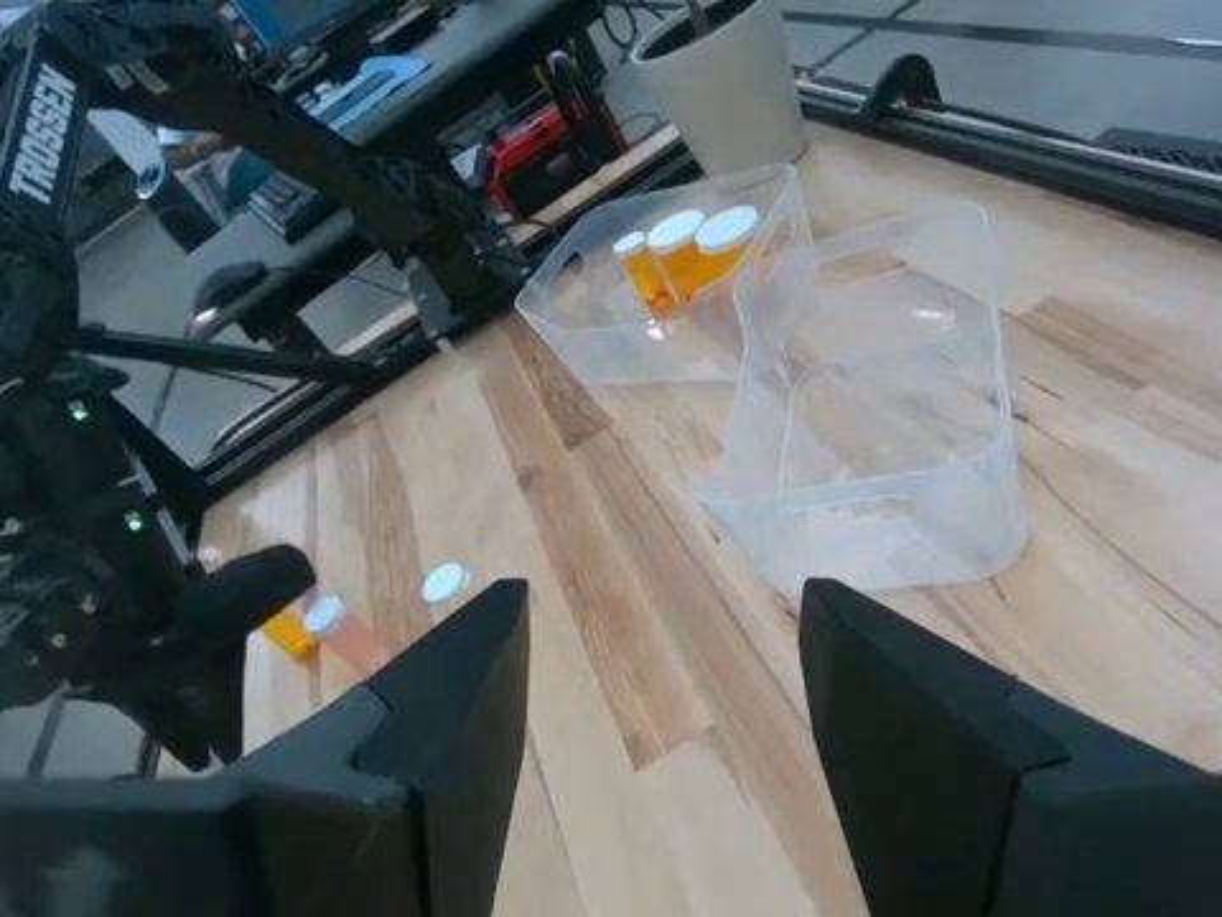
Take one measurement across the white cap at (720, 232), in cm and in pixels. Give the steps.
Real span ≈ 4.2 cm
Edge pixels: (699, 241), (758, 217)
Span in pixels = sqrt((758 - 699)^2 + (241 - 217)^2) = 64 px
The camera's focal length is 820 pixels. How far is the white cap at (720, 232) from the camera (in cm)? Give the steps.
Depth = focal length * real span / span in pixels = 820 * 4.2 / 64 = 53.8 cm
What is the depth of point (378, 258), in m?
1.200
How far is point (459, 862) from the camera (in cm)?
7.3
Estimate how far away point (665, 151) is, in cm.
85.4
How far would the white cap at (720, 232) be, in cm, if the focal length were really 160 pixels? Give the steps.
Depth = focal length * real span / span in pixels = 160 * 4.2 / 64 = 10.5 cm
